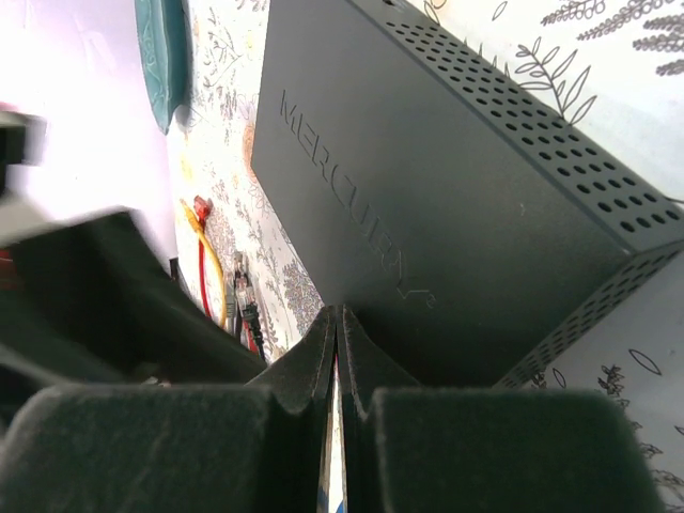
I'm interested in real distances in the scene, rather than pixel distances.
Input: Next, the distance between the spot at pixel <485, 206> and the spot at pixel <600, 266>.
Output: About 2.6 cm
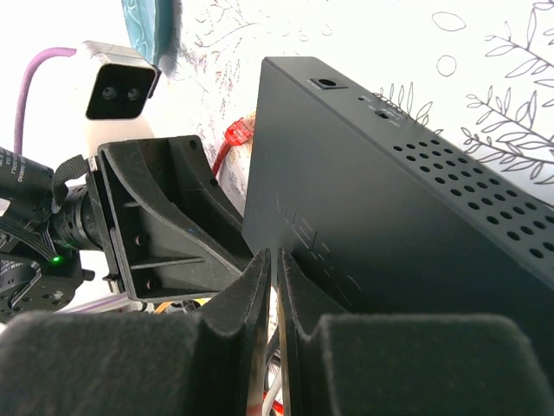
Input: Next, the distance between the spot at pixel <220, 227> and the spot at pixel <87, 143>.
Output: About 9.8 cm
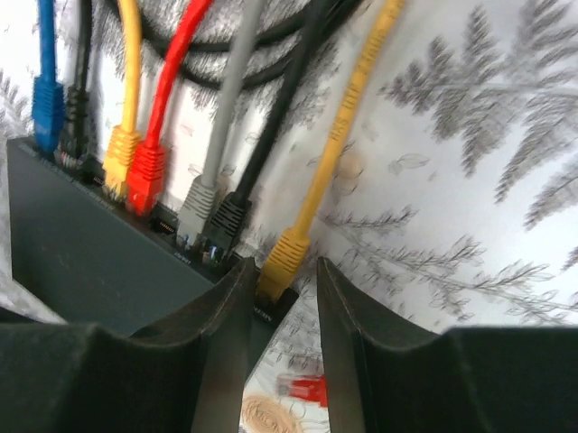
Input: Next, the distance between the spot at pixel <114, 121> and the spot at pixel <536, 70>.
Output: About 17.0 cm
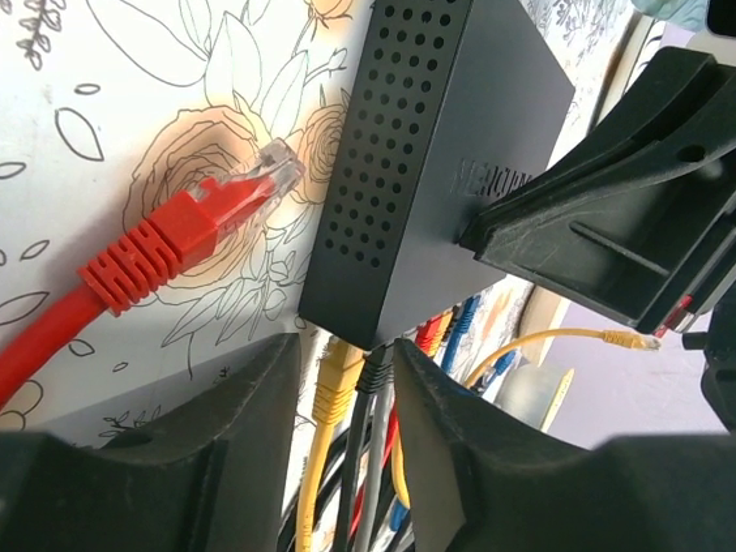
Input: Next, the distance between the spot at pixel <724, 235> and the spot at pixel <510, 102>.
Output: About 9.6 cm
